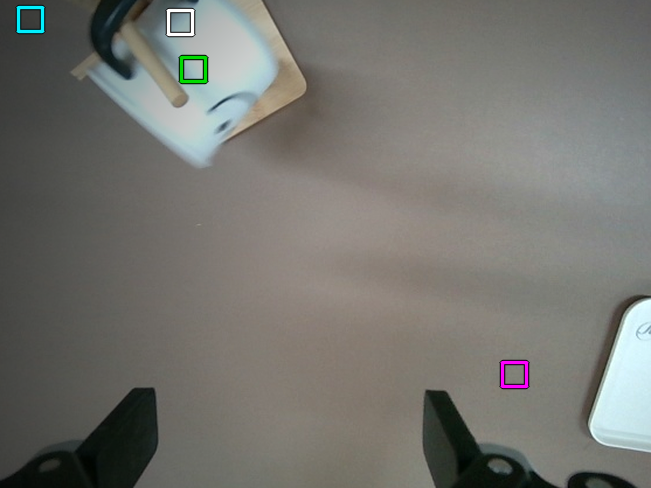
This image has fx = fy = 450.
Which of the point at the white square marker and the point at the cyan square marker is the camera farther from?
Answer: point at the cyan square marker
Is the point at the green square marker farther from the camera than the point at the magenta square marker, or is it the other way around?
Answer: point at the magenta square marker
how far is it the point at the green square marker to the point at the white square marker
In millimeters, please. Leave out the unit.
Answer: 27
